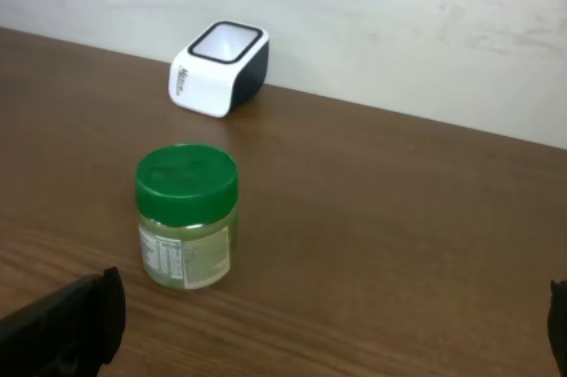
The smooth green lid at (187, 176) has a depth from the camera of 28 centimeters.
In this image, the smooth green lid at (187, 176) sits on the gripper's left.
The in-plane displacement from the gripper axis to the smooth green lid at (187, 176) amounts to 9 centimeters to the left and 6 centimeters down.
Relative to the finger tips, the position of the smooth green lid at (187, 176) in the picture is higher.
